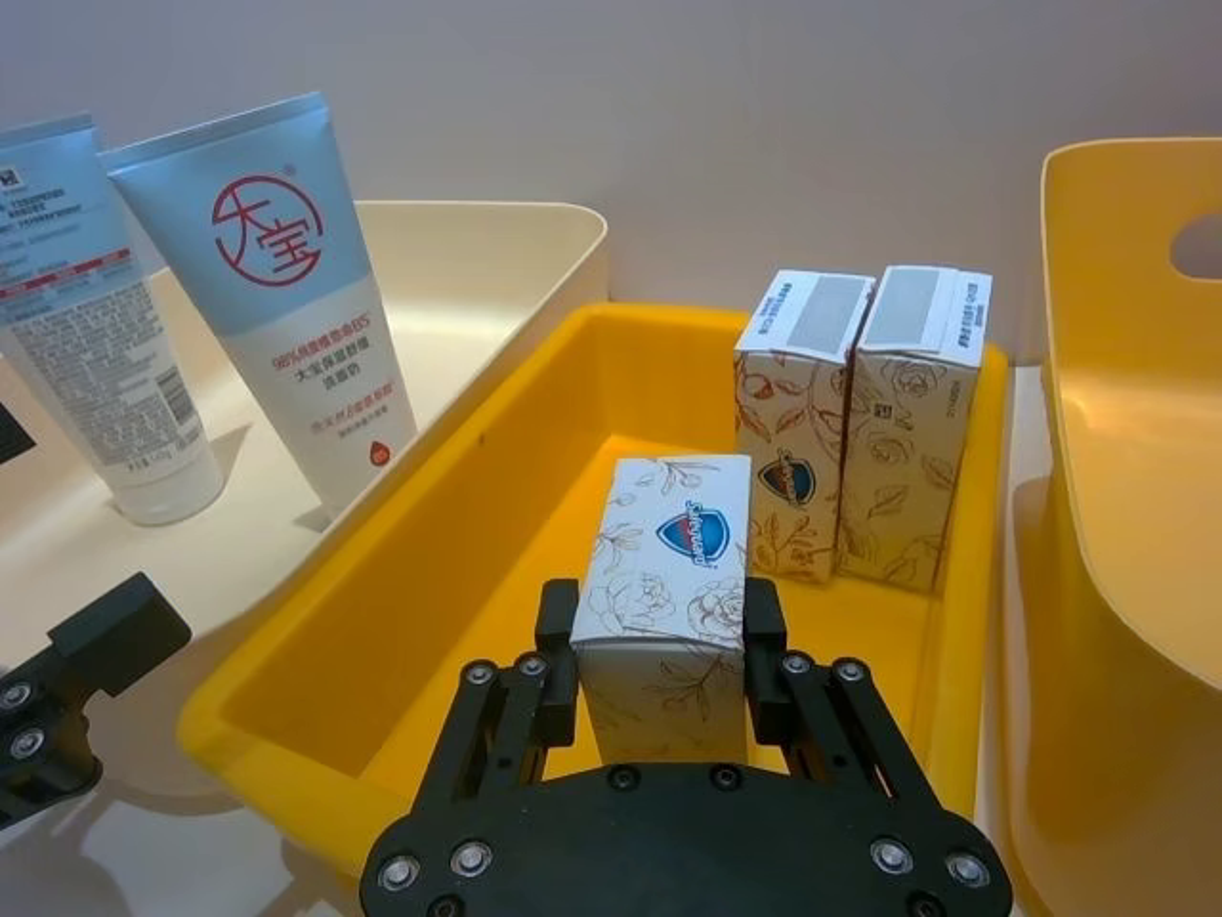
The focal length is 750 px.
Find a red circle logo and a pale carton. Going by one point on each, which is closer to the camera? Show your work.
Red circle logo: pixel (270, 228), depth ≈ 26.6 cm
Pale carton: pixel (659, 610), depth ≈ 15.9 cm
Compare the depths: 15.9 < 26.6
Closer to the camera: pale carton
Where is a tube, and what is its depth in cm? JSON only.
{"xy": [83, 333], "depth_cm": 31.0}
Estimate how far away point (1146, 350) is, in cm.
34.6
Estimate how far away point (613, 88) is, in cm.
39.2
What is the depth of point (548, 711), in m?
0.150
